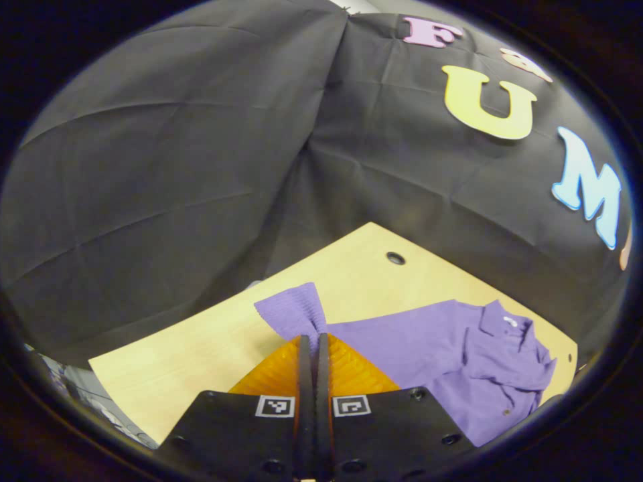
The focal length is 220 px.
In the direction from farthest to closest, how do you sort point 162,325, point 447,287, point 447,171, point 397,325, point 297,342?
point 162,325
point 447,171
point 447,287
point 397,325
point 297,342

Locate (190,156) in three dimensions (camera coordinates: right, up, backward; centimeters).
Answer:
(-40.3, 30.4, -52.7)

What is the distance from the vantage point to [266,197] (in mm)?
881

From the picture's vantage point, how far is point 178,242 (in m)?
0.64

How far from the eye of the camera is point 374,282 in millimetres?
412

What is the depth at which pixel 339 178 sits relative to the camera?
820mm

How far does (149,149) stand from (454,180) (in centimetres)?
90.9

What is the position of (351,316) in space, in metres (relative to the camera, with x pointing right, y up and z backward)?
(0.050, -0.137, -0.320)

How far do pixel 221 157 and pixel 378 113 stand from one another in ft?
1.93

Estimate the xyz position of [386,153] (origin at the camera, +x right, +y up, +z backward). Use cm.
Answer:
(22.9, 34.8, -67.2)

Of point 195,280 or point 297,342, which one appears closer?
point 297,342

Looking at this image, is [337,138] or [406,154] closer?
[406,154]

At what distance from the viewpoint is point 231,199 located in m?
0.75

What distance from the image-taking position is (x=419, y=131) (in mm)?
574

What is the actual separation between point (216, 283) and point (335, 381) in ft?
3.08

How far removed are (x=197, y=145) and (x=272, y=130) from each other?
309mm

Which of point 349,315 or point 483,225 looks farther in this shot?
point 483,225

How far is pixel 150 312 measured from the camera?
0.62 m

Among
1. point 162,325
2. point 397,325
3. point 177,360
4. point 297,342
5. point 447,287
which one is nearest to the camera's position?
point 297,342

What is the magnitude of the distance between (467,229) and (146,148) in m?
0.99

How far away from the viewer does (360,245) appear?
539 millimetres

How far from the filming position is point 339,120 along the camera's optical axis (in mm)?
740

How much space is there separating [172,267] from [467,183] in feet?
3.46
